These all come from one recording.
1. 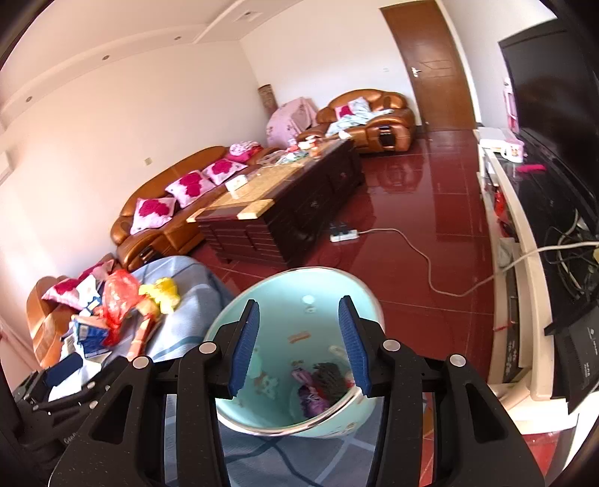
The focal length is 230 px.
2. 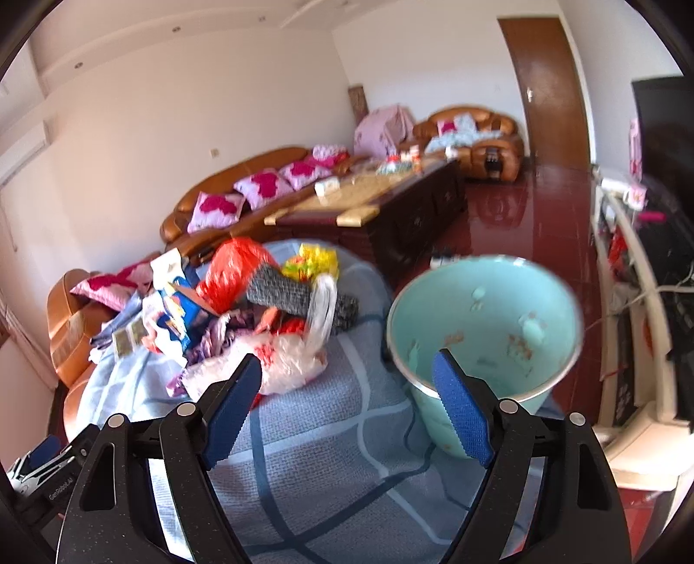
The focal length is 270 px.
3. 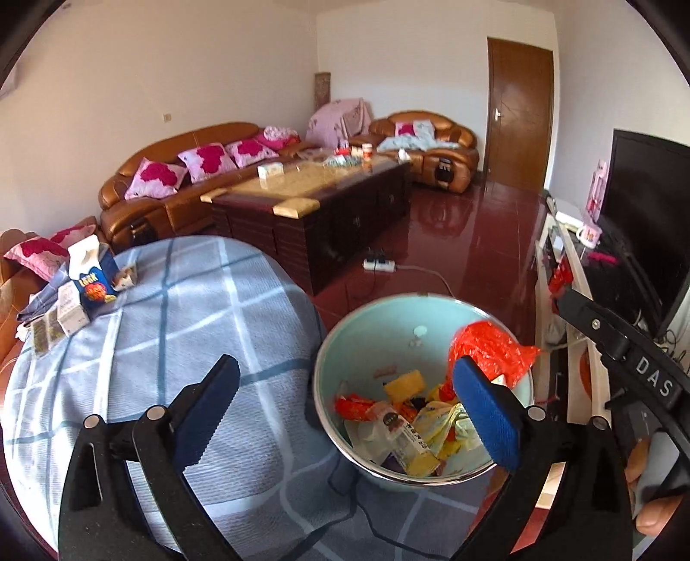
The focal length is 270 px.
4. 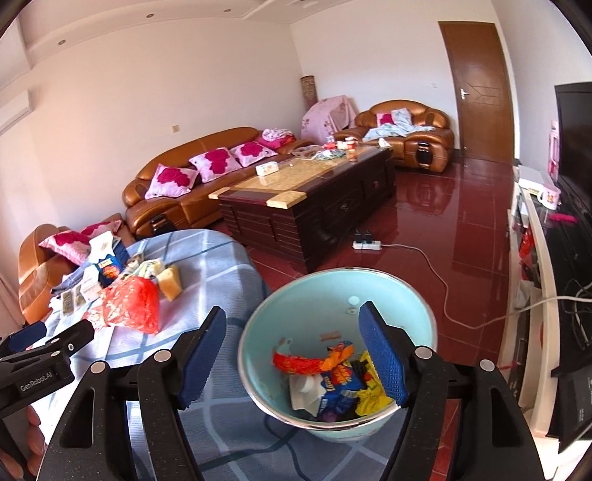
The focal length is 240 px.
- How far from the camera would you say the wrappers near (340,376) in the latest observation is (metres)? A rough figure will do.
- 0.3 m.
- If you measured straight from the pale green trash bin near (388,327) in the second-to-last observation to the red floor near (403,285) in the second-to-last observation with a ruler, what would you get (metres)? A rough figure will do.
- 1.0 m.
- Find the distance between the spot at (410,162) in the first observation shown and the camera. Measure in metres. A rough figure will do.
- 2.0 m.
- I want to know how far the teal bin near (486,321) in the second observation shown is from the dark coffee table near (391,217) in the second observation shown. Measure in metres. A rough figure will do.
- 0.9 m.
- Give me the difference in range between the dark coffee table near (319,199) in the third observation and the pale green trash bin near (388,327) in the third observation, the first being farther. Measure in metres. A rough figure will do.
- 0.8 m.
